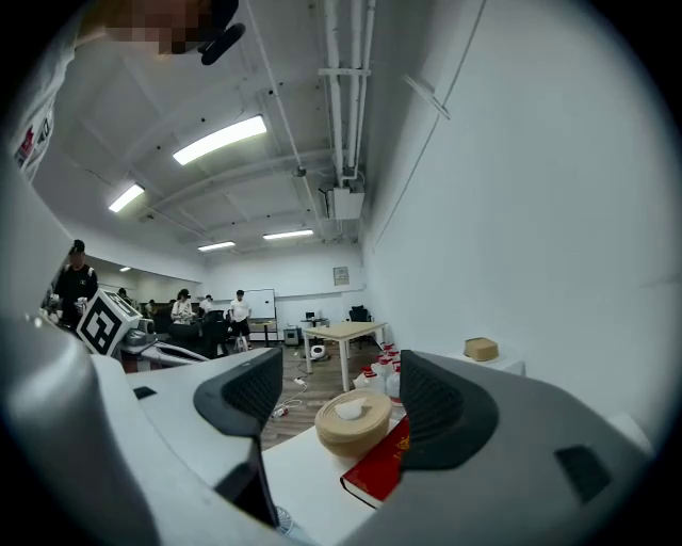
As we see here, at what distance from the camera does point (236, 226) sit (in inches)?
158.65

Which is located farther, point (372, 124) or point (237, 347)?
point (237, 347)

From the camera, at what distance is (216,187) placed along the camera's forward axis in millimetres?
2455

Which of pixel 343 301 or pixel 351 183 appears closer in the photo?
pixel 351 183

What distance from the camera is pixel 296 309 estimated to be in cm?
491.7

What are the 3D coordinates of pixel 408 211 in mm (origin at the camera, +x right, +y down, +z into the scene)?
(669, -584, 1446)

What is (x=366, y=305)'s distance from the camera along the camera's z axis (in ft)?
15.706

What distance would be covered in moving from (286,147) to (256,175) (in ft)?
2.426

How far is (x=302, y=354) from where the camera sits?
3566mm

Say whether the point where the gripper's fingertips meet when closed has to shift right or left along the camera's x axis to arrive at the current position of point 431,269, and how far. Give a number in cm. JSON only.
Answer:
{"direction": "right", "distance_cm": 72.2}

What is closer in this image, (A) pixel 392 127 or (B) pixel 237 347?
(A) pixel 392 127

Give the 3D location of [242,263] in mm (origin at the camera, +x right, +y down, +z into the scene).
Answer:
(-3381, -276, 5139)

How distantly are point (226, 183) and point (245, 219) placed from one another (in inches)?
57.28

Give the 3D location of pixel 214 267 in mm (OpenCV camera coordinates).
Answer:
(-4635, -176, 5141)

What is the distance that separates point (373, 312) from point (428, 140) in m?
3.579

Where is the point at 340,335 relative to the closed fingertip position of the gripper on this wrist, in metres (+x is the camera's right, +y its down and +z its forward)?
(0.018, 0.762, 1.887)

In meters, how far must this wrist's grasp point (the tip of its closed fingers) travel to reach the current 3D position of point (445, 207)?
1.125

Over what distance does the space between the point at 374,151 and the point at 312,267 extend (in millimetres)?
3695

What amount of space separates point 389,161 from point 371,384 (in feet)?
7.979

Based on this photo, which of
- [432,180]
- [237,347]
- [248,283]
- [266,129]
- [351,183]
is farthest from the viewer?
[248,283]

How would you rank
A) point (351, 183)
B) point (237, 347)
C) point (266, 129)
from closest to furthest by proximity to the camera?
point (266, 129), point (351, 183), point (237, 347)

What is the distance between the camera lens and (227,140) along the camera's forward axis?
1.219 metres

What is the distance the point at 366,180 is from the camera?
2705 millimetres

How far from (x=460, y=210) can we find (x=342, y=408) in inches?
41.18

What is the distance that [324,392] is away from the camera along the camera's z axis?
6.061 feet

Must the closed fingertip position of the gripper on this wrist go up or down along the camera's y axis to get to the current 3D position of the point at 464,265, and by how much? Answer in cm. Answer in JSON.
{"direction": "up", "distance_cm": 9.2}

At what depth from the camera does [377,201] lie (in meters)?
2.508
